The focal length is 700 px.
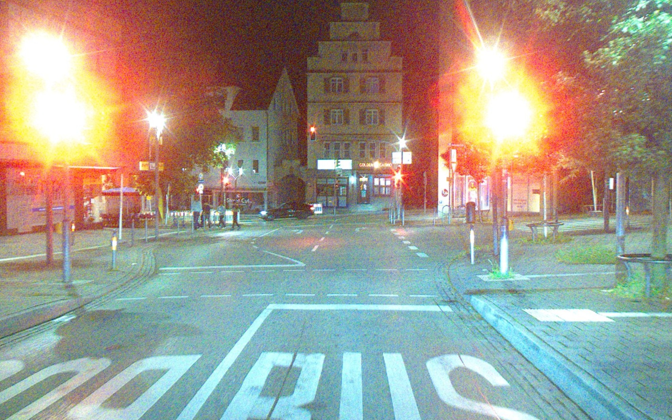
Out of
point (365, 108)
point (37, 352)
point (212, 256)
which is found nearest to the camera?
point (37, 352)

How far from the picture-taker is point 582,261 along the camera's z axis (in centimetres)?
1546

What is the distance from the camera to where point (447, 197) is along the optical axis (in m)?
48.0

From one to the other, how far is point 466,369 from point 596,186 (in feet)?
106

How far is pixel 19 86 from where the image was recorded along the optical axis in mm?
29193

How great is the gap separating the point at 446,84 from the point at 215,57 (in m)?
15.8

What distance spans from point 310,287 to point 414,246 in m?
10.9

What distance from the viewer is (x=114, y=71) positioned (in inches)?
1467

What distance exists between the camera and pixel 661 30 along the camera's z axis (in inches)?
325

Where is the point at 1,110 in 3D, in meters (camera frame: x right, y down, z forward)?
(-13.12, -3.71, 27.95)

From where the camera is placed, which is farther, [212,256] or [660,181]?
[212,256]

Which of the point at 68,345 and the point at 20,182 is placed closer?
the point at 68,345

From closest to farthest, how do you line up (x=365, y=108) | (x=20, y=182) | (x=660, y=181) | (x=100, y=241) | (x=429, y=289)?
1. (x=660, y=181)
2. (x=429, y=289)
3. (x=100, y=241)
4. (x=20, y=182)
5. (x=365, y=108)

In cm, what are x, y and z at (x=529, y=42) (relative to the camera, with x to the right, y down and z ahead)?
(317, -262, 1128)

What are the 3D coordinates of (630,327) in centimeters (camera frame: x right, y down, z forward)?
(330, 126, 767)

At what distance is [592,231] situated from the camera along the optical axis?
25029mm

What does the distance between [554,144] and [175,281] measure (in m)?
7.87

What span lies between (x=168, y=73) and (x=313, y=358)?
36382 mm

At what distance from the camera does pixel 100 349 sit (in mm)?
7568

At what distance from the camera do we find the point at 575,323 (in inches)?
316

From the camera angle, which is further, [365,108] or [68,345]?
[365,108]

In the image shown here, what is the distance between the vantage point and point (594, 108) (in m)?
9.56

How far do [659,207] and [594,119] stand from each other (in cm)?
200
